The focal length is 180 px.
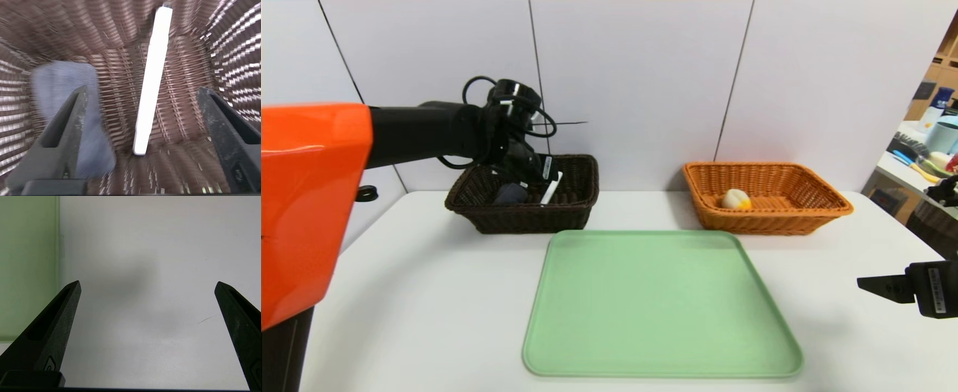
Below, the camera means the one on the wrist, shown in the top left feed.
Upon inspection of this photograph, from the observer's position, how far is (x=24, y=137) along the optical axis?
21.0 cm

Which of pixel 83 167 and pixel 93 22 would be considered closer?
pixel 83 167

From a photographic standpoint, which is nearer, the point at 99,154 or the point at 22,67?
the point at 99,154

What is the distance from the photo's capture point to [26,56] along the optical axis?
8.63 inches

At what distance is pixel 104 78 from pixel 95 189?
129 mm

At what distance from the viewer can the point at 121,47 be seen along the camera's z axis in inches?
9.33

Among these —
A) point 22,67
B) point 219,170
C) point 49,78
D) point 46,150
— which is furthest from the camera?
point 22,67

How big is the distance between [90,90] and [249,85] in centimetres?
15.9

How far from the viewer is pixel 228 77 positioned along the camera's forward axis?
0.203 metres

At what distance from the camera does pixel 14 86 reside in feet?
0.700

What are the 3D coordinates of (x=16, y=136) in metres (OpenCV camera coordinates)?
(-0.129, 0.043, 0.201)

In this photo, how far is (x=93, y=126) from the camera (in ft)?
0.558

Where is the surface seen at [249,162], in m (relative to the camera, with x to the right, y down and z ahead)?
(0.047, 0.026, 0.071)

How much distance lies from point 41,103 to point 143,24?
0.139m

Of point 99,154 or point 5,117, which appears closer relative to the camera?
point 99,154

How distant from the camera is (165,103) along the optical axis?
22.5 cm

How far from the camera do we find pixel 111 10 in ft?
0.574

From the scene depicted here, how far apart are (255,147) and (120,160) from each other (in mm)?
148

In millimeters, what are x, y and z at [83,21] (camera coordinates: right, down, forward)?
(-48, -78, 182)

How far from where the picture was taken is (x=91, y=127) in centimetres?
16.8

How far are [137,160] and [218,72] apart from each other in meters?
0.141

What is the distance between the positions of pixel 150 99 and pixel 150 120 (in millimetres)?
23

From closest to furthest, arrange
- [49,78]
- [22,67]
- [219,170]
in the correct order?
[219,170]
[49,78]
[22,67]
